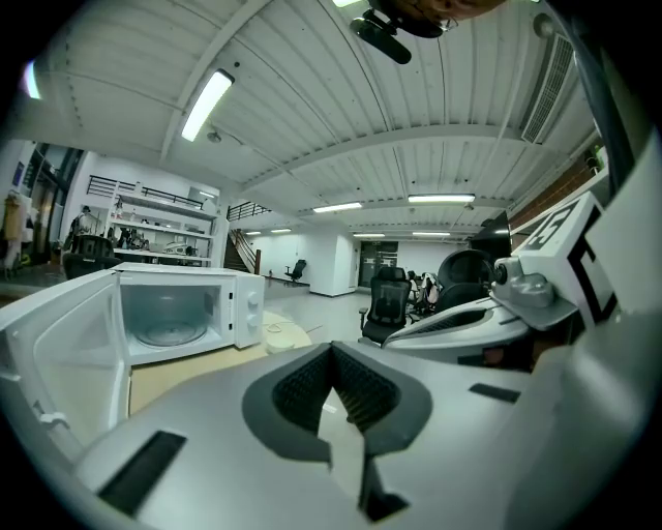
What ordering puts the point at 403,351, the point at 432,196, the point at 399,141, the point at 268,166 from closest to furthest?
the point at 403,351, the point at 399,141, the point at 432,196, the point at 268,166

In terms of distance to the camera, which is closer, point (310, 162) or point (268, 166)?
point (310, 162)

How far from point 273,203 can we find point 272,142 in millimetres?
2440

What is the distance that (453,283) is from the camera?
512mm

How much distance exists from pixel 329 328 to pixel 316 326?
0.875 ft

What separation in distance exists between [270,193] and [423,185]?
3787 mm

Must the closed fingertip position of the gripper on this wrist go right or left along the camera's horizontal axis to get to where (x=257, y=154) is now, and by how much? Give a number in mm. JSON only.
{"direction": "left", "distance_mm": 1320}

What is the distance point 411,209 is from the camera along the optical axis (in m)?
4.013

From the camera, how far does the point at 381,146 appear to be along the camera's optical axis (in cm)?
177.1

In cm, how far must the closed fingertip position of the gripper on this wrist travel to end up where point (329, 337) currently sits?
266.0

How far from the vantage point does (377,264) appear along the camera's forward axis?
5.677m

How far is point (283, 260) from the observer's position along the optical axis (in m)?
5.981

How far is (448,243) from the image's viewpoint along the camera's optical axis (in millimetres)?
4776

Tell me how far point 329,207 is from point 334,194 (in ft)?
1.734

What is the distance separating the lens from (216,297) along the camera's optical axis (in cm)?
45.2

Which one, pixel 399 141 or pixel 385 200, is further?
pixel 385 200

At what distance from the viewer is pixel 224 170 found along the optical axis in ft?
8.867

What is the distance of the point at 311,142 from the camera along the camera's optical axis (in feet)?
6.728

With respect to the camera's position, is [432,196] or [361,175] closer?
[432,196]

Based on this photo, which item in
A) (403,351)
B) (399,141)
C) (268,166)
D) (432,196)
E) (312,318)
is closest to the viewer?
(403,351)

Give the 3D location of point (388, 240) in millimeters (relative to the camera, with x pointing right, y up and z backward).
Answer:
(2153, 936, -5504)

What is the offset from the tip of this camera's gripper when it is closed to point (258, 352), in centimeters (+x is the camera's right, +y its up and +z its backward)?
(-25.7, -24.7, -36.4)

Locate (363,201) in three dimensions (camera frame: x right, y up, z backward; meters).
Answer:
(0.926, 1.781, -4.056)

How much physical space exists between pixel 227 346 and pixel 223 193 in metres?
3.886

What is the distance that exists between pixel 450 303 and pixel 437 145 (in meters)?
2.545

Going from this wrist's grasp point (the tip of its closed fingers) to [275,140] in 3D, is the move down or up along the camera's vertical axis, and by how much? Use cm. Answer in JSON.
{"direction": "up", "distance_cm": 203.8}

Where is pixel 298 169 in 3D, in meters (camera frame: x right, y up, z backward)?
(-0.566, 1.747, -2.525)
